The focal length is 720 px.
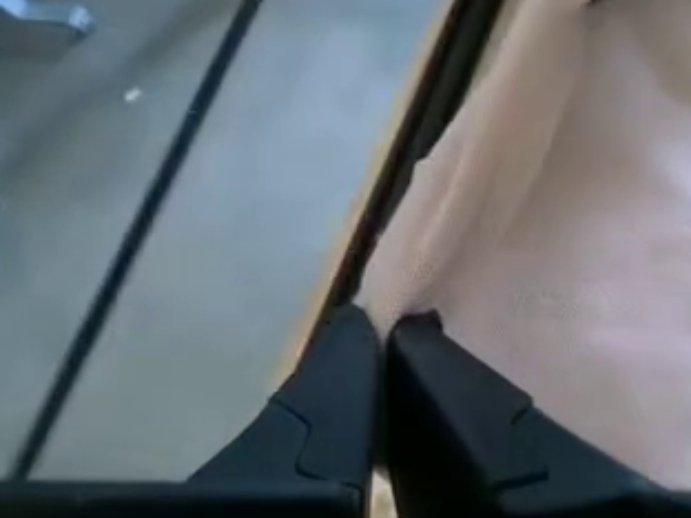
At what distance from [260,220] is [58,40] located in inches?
46.46

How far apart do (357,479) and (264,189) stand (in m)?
1.470

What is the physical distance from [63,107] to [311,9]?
85.2cm

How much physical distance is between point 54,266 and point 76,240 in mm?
89

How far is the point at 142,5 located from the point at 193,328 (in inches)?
41.82

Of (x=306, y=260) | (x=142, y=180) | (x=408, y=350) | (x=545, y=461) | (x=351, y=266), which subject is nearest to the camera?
(x=545, y=461)

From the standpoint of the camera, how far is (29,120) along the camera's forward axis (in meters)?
2.100

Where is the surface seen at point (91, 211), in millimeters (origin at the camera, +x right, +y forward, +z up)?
(-649, 1789, 122)

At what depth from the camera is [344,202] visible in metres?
1.395

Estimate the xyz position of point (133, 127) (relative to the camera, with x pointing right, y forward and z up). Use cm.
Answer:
(-55.2, 182.2, 34.3)

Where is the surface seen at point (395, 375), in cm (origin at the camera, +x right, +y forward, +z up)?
(0.6, 9.2, -1.5)

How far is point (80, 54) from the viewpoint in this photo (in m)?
2.086

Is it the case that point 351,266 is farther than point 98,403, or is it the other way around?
point 98,403

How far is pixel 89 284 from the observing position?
5.546 ft

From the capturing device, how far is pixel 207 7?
184.6 cm

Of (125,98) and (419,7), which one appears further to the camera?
(125,98)

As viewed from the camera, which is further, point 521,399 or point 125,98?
point 125,98

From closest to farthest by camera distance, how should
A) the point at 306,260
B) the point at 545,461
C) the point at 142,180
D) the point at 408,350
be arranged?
the point at 545,461 → the point at 408,350 → the point at 306,260 → the point at 142,180

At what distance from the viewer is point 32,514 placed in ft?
0.115

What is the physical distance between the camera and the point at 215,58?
175.2cm

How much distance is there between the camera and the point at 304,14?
1.647 metres

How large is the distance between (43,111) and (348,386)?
2.247 meters

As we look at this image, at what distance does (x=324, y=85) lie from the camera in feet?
5.024
